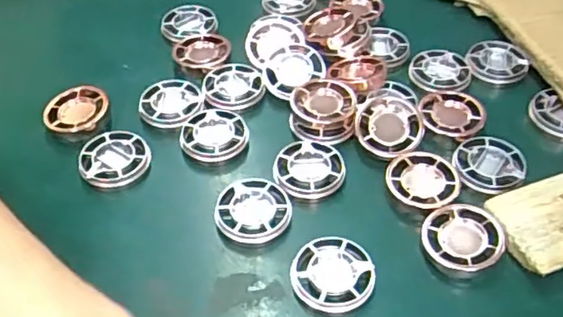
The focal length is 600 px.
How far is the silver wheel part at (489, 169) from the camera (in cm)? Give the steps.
Edge pixels: (451, 162), (526, 162)
Actual size: about 4.2 cm
Size in the image = 526 - 451 = 75 px
Distance = focal length * actual size / size in the image = 600 * 4.2 / 75 = 33.6 cm
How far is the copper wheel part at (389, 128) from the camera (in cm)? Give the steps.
Edge pixels: (354, 128), (424, 128)
Actual size: about 4.1 cm
Size in the image = 424 - 354 = 70 px
Distance = focal length * actual size / size in the image = 600 * 4.1 / 70 = 35.1 cm
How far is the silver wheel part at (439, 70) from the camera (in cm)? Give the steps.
Edge pixels: (407, 70), (471, 70)
Actual size: about 4.1 cm
Size in the image = 471 - 407 = 64 px
Distance = focal length * actual size / size in the image = 600 * 4.1 / 64 = 38.4 cm
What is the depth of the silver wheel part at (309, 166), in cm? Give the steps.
Edge pixels: (272, 170), (346, 170)
Actual size: about 4.1 cm
Size in the image = 346 - 272 = 74 px
Distance = focal length * actual size / size in the image = 600 * 4.1 / 74 = 33.2 cm
